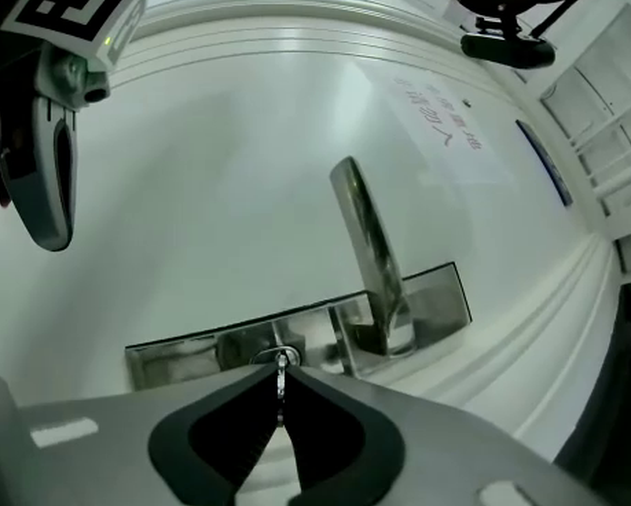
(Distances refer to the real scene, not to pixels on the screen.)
Going straight from pixel [120, 120] to pixel [138, 149] covers 90 mm.
The camera is separated from pixel [377, 340] by 123 mm.
Measured from the camera, the farther of pixel [120, 120] and pixel [117, 315] is pixel [120, 120].
Going straight from pixel [142, 292] to pixel [377, 340] covers 196 mm.
A straight line from pixel [454, 337] to pixel [301, 198] would be 208 mm long.
In this image, the depth of pixel [301, 198] is roughly 204 mm.
